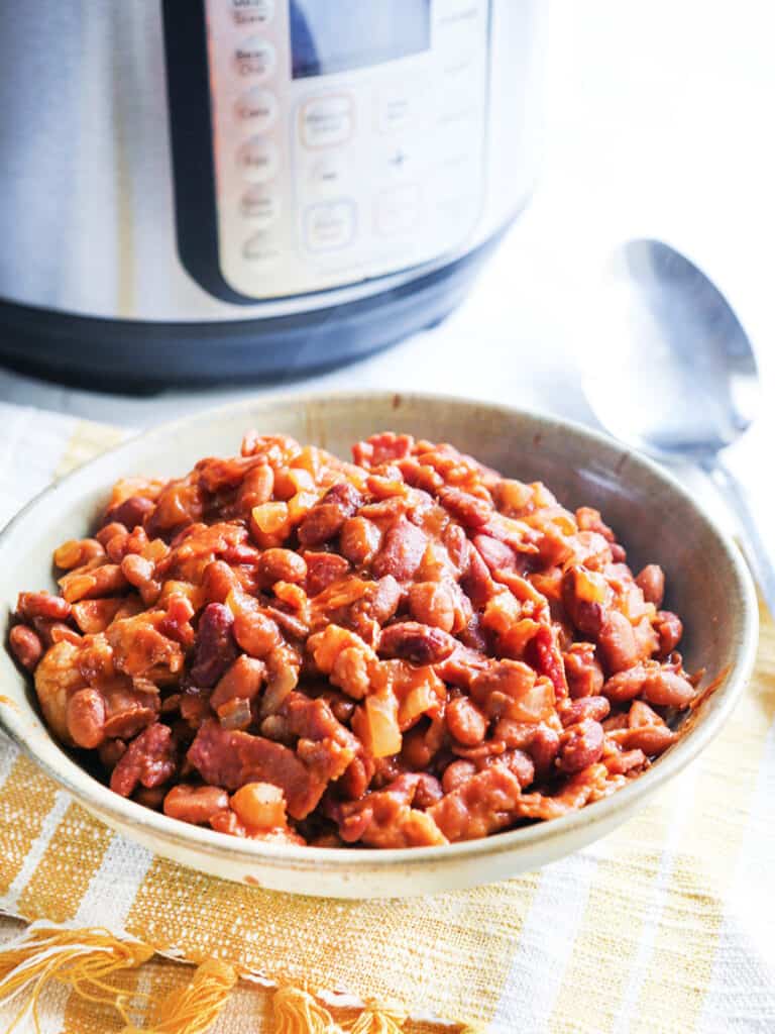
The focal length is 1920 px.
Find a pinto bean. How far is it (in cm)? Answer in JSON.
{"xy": [416, 642], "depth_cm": 36.9}
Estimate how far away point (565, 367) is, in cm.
57.6
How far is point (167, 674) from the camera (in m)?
0.38
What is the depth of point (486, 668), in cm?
37.6
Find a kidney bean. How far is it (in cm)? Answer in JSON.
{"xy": [213, 645], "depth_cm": 37.5}
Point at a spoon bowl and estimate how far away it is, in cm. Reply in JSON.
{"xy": [673, 357], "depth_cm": 53.7}
